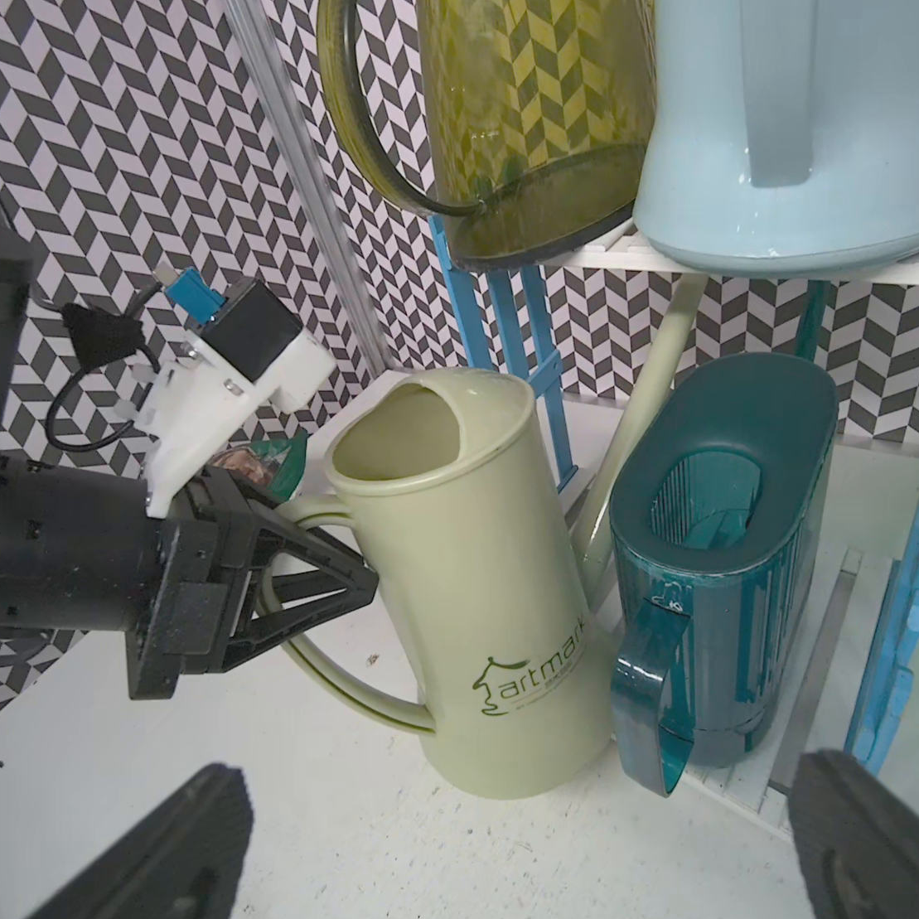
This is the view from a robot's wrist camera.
The dark teal can lies at roughly 0.287 metres from the camera.
Relative to my fingers, the dark teal can is on my right.
